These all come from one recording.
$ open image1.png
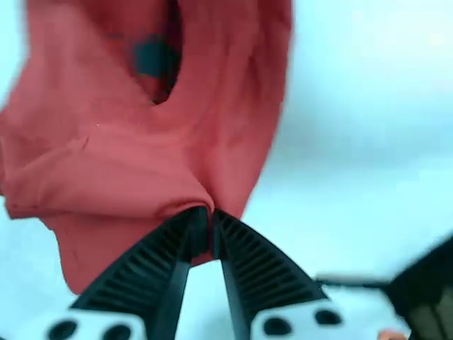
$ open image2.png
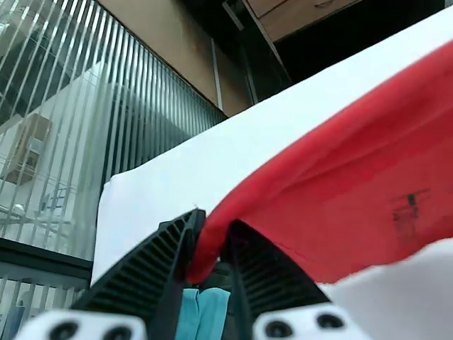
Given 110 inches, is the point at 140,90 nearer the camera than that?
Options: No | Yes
Yes
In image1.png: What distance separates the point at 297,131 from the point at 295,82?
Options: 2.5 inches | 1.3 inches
1.3 inches
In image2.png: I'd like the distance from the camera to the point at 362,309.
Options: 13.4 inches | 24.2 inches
13.4 inches
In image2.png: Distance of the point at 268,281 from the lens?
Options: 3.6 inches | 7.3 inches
3.6 inches
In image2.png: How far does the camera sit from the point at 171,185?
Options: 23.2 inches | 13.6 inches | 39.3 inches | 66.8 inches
23.2 inches
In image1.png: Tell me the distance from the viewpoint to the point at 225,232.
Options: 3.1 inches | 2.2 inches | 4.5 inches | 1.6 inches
4.5 inches
